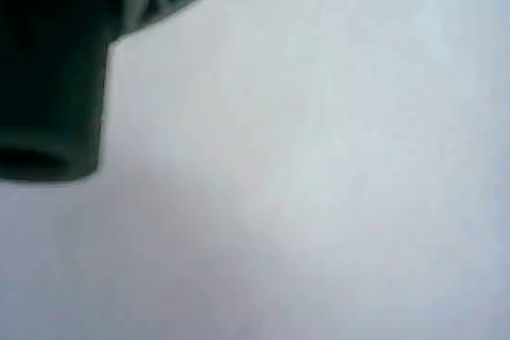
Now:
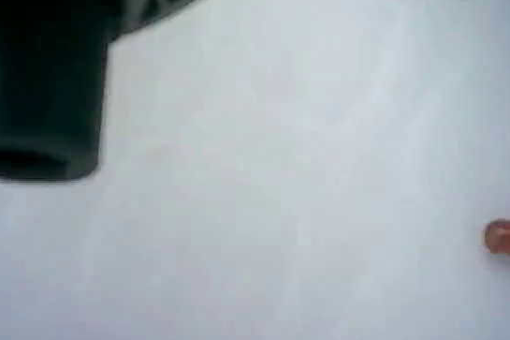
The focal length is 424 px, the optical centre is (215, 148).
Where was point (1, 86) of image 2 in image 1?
on the gripper
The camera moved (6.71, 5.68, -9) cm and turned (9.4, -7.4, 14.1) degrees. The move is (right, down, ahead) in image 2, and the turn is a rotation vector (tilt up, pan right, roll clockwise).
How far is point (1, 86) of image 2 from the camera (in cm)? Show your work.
In image 1: it moves with the camera, so can't triangulate
Depth by eye ≈ 6.2 cm
